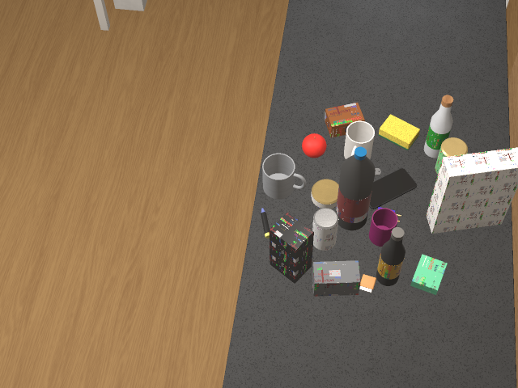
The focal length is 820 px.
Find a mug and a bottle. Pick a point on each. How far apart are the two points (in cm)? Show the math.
Mug: pixel (382, 225), depth ≈ 226.8 cm
Bottle: pixel (439, 128), depth ≈ 227.9 cm
Offset in the image plane ≈ 31.4 cm
Depth offset = 227.9 − 226.8 = 1.1 cm
Straight-line distance = √(offset in the image plane² + depth offset²) = √(31.4² + 1.1²) = 31.4 cm
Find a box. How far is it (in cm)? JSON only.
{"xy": [290, 247], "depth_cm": 203.8}
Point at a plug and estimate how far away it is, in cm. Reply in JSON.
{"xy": [367, 284], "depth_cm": 216.6}
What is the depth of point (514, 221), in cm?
271.4
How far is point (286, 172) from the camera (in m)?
2.36
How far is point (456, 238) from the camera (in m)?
2.25
